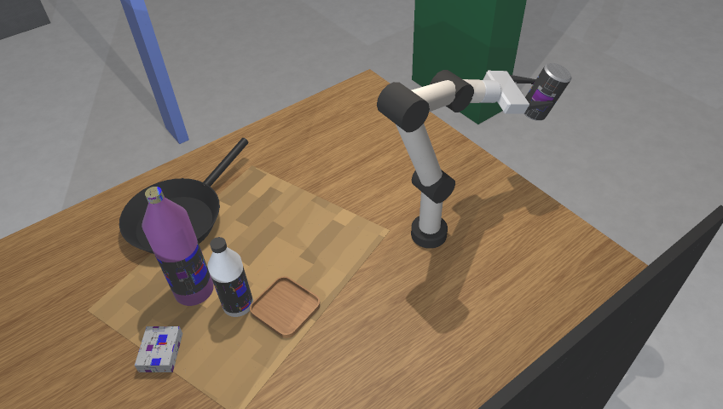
the bottle at (176, 249) depth value ... 1124 millimeters
the can at (547, 89) distance from viewpoint ... 1276 millimeters
distance from camera to the tray at (285, 307) ... 1246 millimeters
camera depth of the spot at pixel (147, 345) ... 1161 millimeters
the box at (159, 349) / the can at (547, 89) distance ... 995 millimeters
